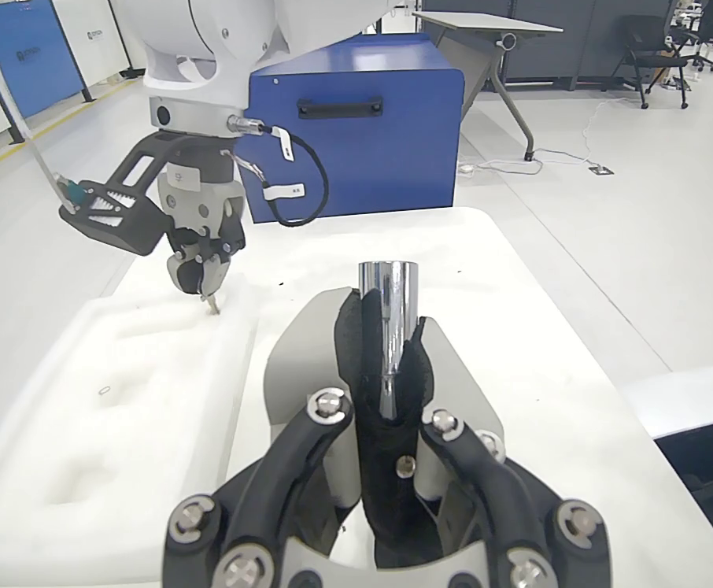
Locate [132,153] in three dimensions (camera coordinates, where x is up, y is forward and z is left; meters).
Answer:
(0.104, 0.295, 0.166)

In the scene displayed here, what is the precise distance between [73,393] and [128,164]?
0.769 feet

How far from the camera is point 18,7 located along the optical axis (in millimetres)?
3514

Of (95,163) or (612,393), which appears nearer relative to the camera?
(612,393)

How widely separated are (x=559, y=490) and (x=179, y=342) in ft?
1.306

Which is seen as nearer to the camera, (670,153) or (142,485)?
(142,485)

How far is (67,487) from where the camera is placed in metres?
0.293

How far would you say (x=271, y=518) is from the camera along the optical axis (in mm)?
65

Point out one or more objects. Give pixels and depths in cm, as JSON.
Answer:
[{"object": "blue cabinet", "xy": [370, 131], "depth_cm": 67.0}, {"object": "chrome cylinder", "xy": [389, 297], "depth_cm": 11.7}]

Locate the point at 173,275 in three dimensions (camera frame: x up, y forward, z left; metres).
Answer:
(0.018, 0.382, 0.178)

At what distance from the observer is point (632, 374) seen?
111.0cm

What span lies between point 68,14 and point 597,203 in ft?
18.238

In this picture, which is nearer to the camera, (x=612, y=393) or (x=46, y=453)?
(x=46, y=453)

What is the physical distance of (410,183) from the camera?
720 millimetres

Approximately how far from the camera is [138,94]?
183.88 inches

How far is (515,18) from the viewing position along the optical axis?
3.463 meters

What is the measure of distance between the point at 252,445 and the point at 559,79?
4.778 m

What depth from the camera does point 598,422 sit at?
1.071 feet
